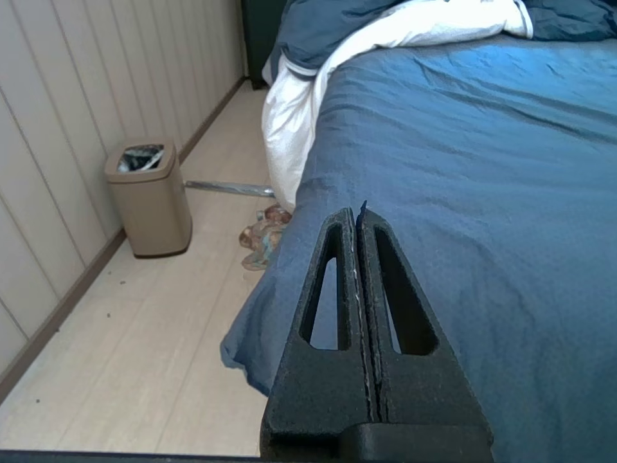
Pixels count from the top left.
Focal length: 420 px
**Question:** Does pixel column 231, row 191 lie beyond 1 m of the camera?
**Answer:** Yes

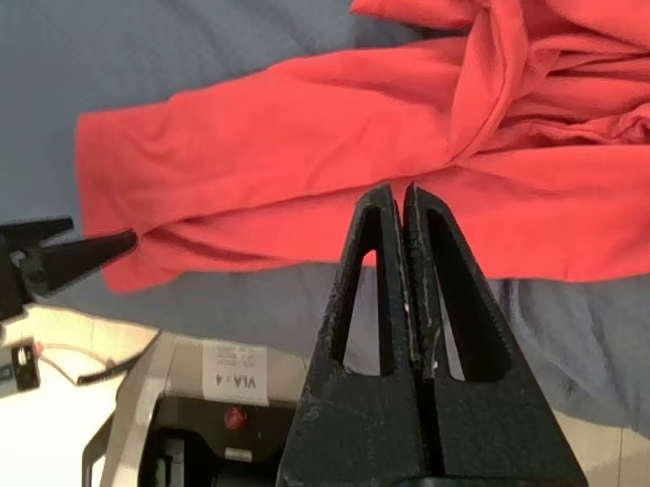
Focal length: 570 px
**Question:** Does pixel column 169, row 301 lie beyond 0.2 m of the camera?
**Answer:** Yes

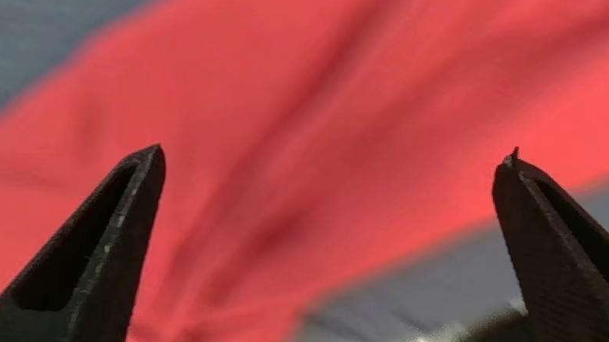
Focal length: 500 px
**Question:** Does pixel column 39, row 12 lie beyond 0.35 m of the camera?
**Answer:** No

